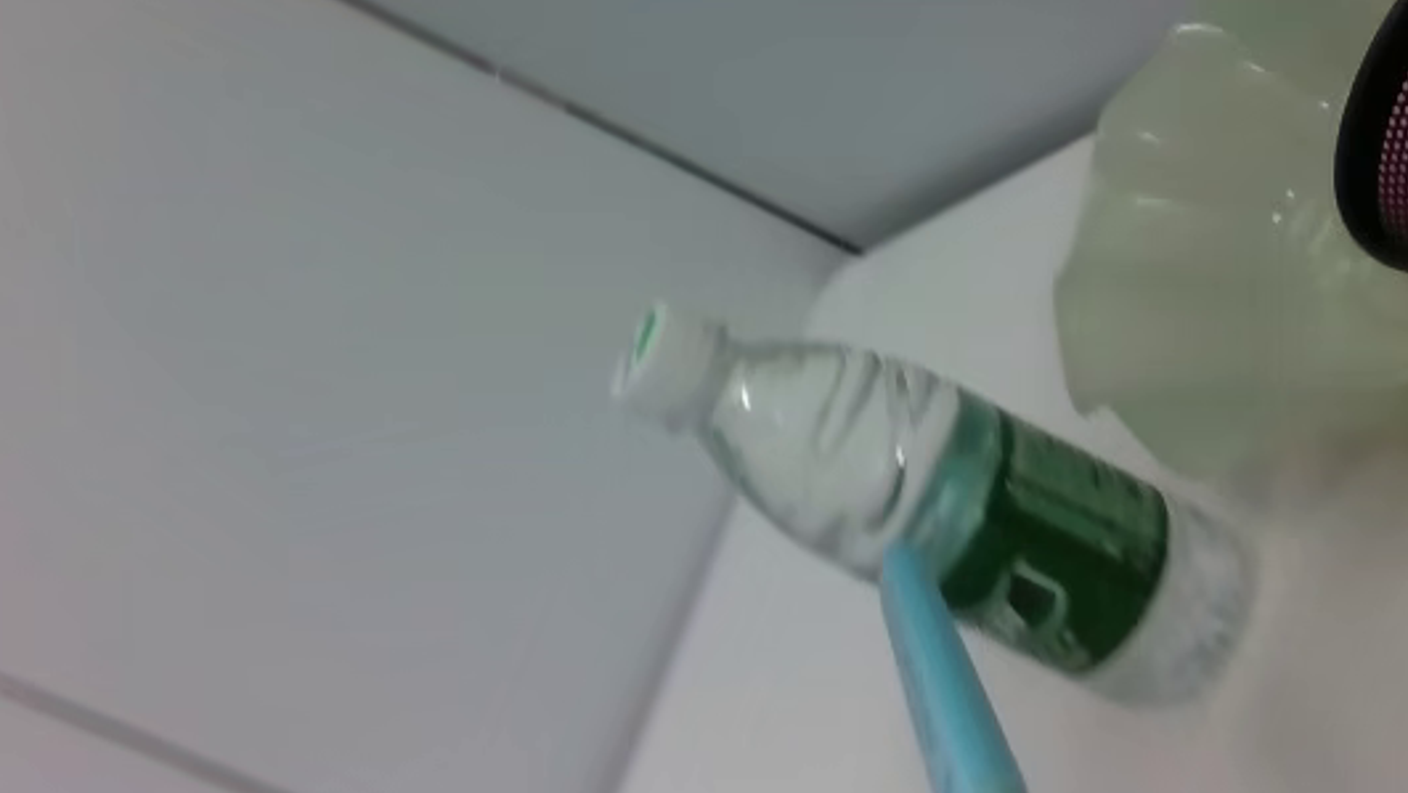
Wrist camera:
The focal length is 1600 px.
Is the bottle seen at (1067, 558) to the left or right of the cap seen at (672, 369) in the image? right
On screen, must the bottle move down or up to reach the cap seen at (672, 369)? up
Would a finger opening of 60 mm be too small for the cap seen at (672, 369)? No.
